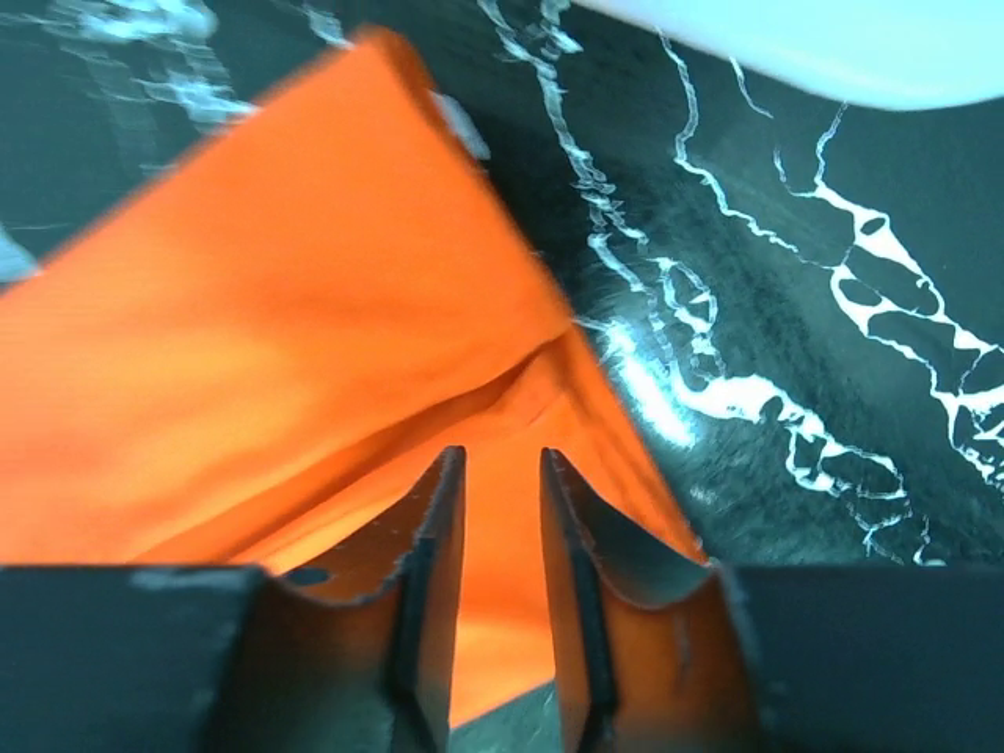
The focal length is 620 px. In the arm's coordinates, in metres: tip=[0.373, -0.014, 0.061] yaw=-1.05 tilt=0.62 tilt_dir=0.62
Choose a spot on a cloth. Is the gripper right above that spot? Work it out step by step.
Cloth: pixel (316, 309)
Going straight down, the gripper lands at: (514, 403)
Offset right in the image ~ -0.060 m
Offset up in the image ~ 0.031 m
Image right, in the arm's axes = (cos(yaw), sin(yaw)) = (cos(-1.05), sin(-1.05)) = (0.498, -0.867)
Image up, in the arm's axes = (-sin(yaw), cos(yaw)) = (0.867, 0.498)
Move = offset right * image right + offset up * image up = -0.060 * (0.498, -0.867) + 0.031 * (0.867, 0.498) = (-0.003, 0.067) m
Target = tip + move = (0.373, -0.014) + (-0.003, 0.067) = (0.370, 0.053) m
Distance to move = sqrt((-0.003)**2 + 0.067**2) = 0.067 m
Lined up (within 0.02 m)? 0.067 >= 0.02, so no
